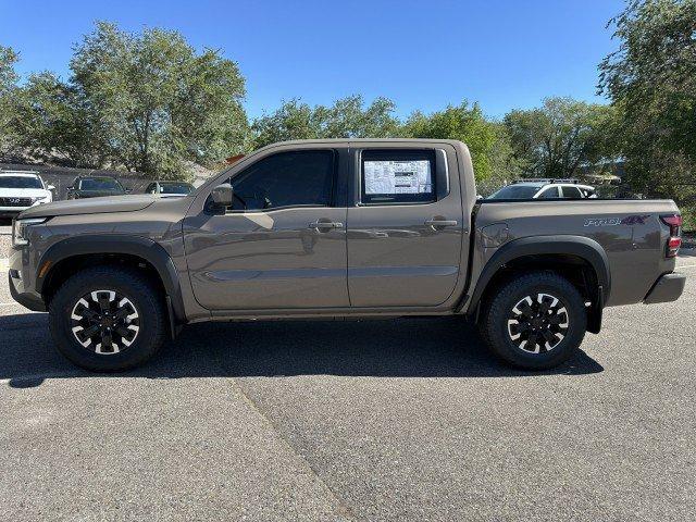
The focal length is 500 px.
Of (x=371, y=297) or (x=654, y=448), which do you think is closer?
(x=654, y=448)

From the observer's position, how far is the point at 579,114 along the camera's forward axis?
4619cm

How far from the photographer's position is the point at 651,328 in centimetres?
546

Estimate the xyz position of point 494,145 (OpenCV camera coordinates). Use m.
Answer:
(11.43, -9.05, 39.19)

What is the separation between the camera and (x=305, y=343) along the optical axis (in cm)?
477

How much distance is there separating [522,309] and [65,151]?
89.1ft

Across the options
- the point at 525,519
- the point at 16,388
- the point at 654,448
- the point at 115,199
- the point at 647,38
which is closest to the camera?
the point at 525,519

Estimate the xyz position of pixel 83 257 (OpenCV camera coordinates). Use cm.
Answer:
(-210, -3, 398)

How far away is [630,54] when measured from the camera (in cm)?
1711

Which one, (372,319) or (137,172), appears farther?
(137,172)

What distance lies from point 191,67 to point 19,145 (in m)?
9.44

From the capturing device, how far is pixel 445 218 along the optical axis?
396 cm

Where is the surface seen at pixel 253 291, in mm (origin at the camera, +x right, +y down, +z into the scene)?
(-740, 244, 3947)

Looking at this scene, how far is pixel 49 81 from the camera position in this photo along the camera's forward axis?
81.4ft

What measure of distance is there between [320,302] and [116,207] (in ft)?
5.85

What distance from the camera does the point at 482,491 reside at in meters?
2.51

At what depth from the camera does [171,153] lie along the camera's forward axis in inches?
989

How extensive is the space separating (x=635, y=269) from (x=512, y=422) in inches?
71.2

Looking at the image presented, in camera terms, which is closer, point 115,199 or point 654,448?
point 654,448

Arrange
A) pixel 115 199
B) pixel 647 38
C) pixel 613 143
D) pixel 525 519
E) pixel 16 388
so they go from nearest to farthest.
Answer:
1. pixel 525 519
2. pixel 16 388
3. pixel 115 199
4. pixel 647 38
5. pixel 613 143

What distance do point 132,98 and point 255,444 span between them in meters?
24.1

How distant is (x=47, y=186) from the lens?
15695 millimetres

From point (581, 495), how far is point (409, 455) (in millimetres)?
881
